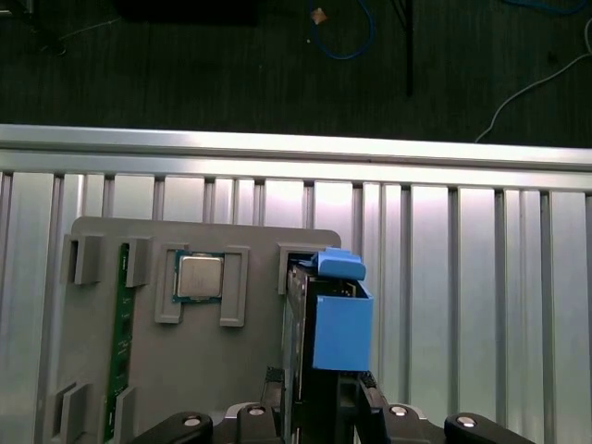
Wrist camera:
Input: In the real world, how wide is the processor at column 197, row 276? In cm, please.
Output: 3.3
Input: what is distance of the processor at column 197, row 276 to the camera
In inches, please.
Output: 10.4
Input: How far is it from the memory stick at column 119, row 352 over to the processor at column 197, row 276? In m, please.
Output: 0.074
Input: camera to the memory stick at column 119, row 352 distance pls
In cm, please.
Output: 25.2
